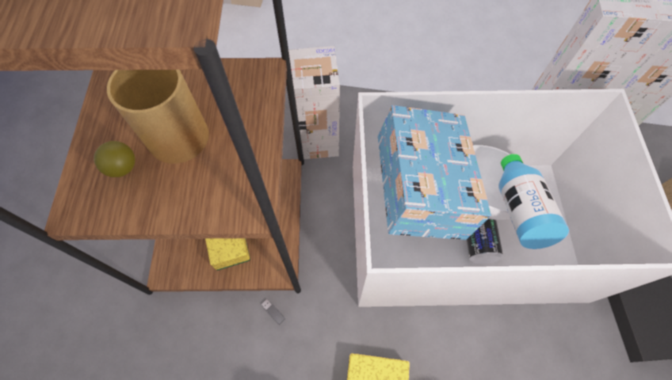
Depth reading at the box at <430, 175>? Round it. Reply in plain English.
Around 20 inches.
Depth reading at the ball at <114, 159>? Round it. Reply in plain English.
Around 17 inches.
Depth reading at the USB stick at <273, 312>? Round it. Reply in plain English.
Around 27 inches.
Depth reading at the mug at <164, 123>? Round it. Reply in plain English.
Around 16 inches.
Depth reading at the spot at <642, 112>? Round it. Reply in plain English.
Around 29 inches.
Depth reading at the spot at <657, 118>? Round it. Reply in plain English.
Around 65 inches.
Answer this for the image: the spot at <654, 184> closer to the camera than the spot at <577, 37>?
Yes.
